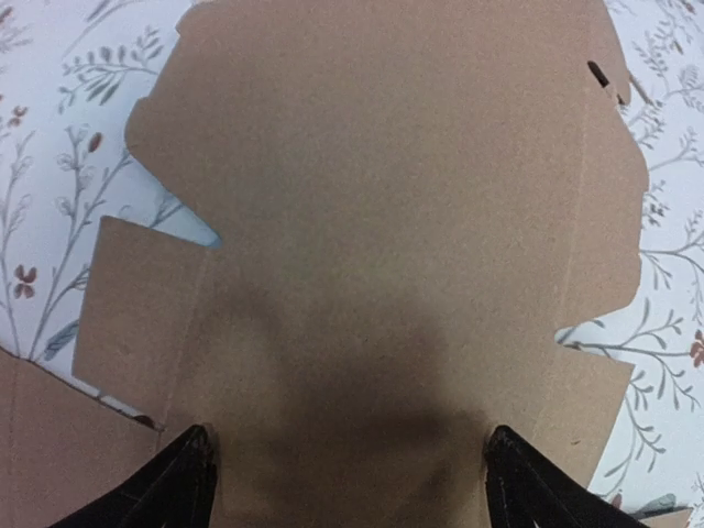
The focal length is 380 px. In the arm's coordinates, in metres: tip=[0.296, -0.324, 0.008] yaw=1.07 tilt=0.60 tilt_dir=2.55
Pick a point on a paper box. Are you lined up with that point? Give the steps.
Paper box: at (416, 175)
Where the gripper would land if lowered straight down: (348, 445)
Error right in the picture ≈ 0.019 m
Error up in the picture ≈ 0.079 m
Picture right, in the arm's axes = (cos(yaw), sin(yaw)) = (cos(1.07), sin(1.07)) = (0.480, 0.877)
Picture up, in the arm's axes = (-sin(yaw), cos(yaw)) = (-0.877, 0.480)
Move = error right × picture right + error up × picture up = 0.019 × (0.480, 0.877) + 0.079 × (-0.877, 0.480) = (-0.060, 0.055) m
New position = tip + move = (0.296, -0.324) + (-0.060, 0.055) = (0.236, -0.269) m
Distance to move = √((-0.060)² + 0.055²) = 0.081 m
Lined up (within 0.02 m)? 0.081 ≥ 0.02, so no
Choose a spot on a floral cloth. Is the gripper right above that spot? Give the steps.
Floral cloth: at (79, 59)
Where the gripper would land if lowered straight down: (348, 445)
Error right in the picture ≈ -0.116 m
Error up in the picture ≈ 0.138 m
Picture right, in the arm's axes = (cos(yaw), sin(yaw)) = (cos(1.07), sin(1.07)) = (0.480, 0.877)
Picture up, in the arm's axes = (-sin(yaw), cos(yaw)) = (-0.877, 0.480)
Move = error right × picture right + error up × picture up = -0.116 × (0.480, 0.877) + 0.138 × (-0.877, 0.480) = (-0.177, -0.035) m
New position = tip + move = (0.296, -0.324) + (-0.177, -0.035) = (0.119, -0.359) m
Distance to move = √((-0.177)² + (-0.035)²) = 0.180 m
Lined up (within 0.02 m)? 0.180 ≥ 0.02, so no
